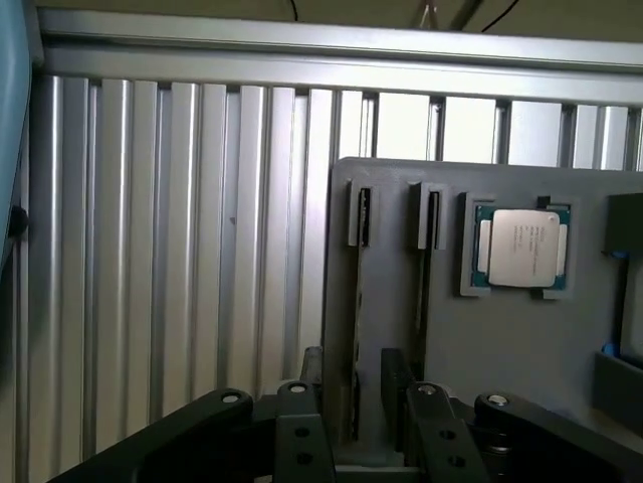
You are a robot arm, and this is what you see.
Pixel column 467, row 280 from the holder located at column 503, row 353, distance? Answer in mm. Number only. 53
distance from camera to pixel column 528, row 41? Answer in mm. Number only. 231
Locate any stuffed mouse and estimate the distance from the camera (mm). no stuffed mouse in view
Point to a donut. not in frame
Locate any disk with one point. no disk in view
